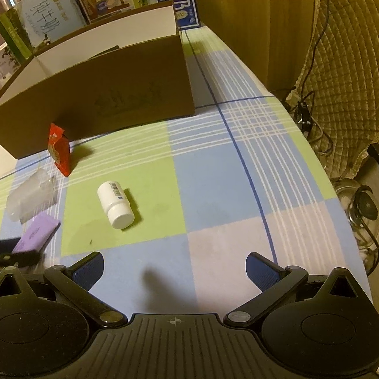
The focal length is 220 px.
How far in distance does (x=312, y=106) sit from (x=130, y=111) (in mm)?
663

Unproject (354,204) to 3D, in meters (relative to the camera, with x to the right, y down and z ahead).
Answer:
(0.305, 0.022, 0.316)

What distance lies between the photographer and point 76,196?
0.250 m

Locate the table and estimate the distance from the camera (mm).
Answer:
(204, 186), 229 mm

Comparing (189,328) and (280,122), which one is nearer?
(189,328)

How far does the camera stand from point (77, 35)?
33.4cm

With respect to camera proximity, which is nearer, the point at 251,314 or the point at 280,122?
the point at 251,314

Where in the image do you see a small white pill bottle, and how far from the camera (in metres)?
(114,204), 0.204 metres

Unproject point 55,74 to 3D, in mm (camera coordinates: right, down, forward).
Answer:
(-156, -140, 196)

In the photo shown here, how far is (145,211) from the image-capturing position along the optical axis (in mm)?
224

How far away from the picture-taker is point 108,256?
0.667 ft

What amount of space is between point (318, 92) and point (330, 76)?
0.313 feet

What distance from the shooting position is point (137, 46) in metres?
0.190

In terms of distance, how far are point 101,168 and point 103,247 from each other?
10.8 cm

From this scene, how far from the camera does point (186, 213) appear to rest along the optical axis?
0.216 m

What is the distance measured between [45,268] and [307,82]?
0.906 meters

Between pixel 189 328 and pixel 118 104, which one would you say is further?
pixel 118 104

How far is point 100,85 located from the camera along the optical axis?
226 millimetres

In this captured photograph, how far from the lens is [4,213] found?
26.0 centimetres
